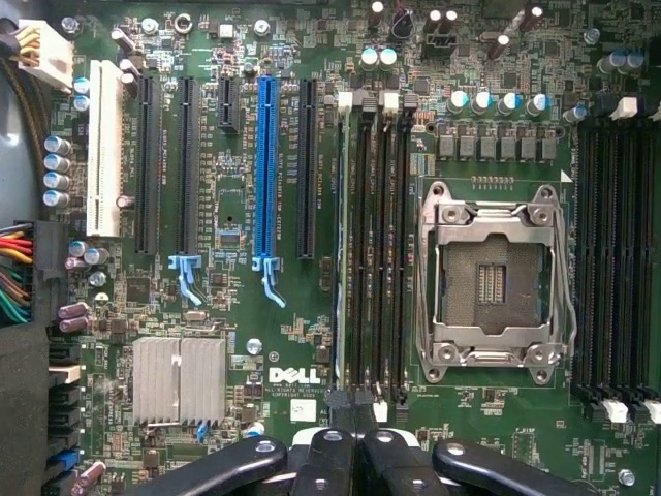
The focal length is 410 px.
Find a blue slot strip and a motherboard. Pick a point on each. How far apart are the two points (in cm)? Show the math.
Blue slot strip: pixel (264, 260), depth ≈ 19.9 cm
Motherboard: pixel (388, 200), depth ≈ 20.9 cm
Gap across the image ≈ 6.9 cm
Depth gap = 20.9 - 19.9 = 1.0 cm
Distance = sqrt(gap across the image^2 + depth gap^2) = sqrt(6.9^2 + 1.0^2) = 7.0 cm
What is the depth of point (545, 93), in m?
0.21
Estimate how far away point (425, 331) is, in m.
0.21
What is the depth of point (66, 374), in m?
0.20
